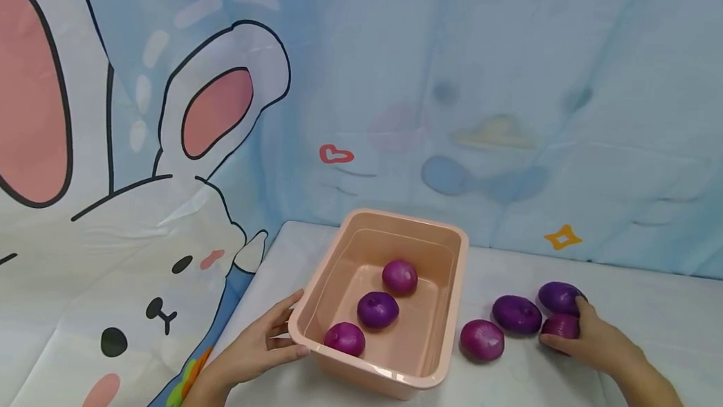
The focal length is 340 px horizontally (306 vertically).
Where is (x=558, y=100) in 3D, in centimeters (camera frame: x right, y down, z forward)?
(28.1, -16.5, 52.7)

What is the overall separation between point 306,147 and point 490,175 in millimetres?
355

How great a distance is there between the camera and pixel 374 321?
0.646m

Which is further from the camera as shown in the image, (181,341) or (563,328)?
(563,328)

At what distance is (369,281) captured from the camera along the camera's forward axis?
0.758 meters

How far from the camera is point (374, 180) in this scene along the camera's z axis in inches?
28.83

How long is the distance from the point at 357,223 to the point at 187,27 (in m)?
0.453

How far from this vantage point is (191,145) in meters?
0.486

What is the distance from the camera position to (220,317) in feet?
2.118

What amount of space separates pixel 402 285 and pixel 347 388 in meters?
0.233

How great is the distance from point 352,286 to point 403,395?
0.791 ft

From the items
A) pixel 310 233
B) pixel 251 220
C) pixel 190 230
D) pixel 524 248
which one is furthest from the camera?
pixel 310 233

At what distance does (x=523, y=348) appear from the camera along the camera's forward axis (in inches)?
25.58

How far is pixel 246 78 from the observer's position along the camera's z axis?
0.551 m

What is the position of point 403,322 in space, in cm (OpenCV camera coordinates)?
(8.2, 26.1, 68.2)

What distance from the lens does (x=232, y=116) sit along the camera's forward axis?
54.2 centimetres

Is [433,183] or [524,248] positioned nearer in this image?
[433,183]

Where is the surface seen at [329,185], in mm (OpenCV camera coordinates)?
(-74, -46, 762)

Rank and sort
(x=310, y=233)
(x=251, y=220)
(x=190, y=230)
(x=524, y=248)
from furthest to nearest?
(x=310, y=233), (x=524, y=248), (x=251, y=220), (x=190, y=230)

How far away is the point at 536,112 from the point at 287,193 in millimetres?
529

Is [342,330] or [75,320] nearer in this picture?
[75,320]

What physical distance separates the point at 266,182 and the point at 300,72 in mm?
292

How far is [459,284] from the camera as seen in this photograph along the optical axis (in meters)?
0.561
